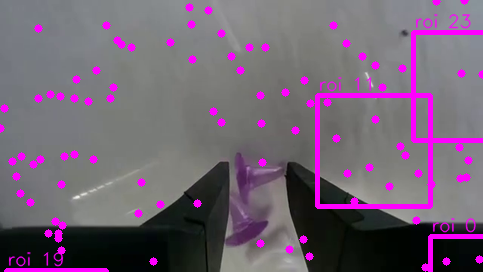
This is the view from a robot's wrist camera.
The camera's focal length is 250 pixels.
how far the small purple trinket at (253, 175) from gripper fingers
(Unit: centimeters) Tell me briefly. The small purple trinket at (253, 175) is 0.6 cm away.
